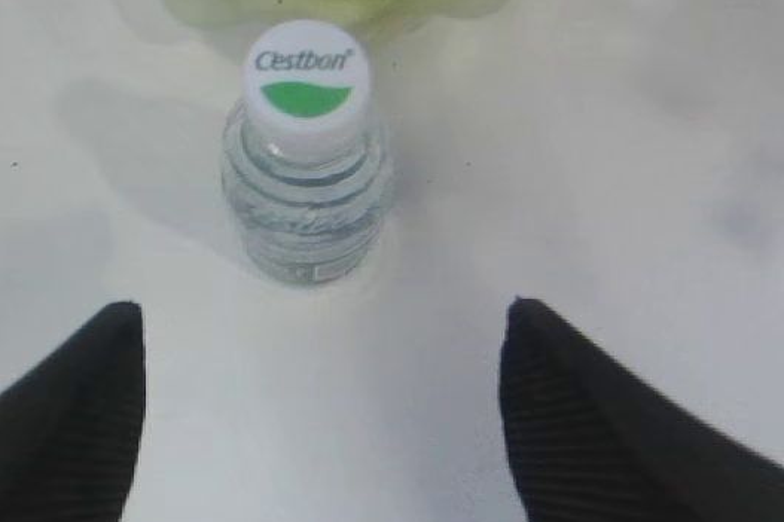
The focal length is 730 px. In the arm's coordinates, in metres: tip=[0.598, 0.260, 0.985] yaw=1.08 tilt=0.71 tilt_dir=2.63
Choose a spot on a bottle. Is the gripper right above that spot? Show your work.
Bottle: at (305, 158)
Going straight down, the gripper lands at: (306, 398)
Gap right in the picture ≈ -0.003 m
Gap up in the picture ≈ 0.052 m
Picture right, in the arm's axes = (cos(yaw), sin(yaw)) = (cos(1.08), sin(1.08)) = (0.471, 0.882)
Picture up, in the arm's axes = (-sin(yaw), cos(yaw)) = (-0.882, 0.471)
Move = gap right × picture right + gap up × picture up = -0.003 × (0.471, 0.882) + 0.052 × (-0.882, 0.471) = (-0.047, 0.022) m
Target = tip + move = (0.598, 0.260) + (-0.047, 0.022) = (0.551, 0.282) m
Distance to move = √((-0.047)² + 0.022²) = 0.052 m
Lined up (within 0.02 m)? 0.052 ≥ 0.02, so no
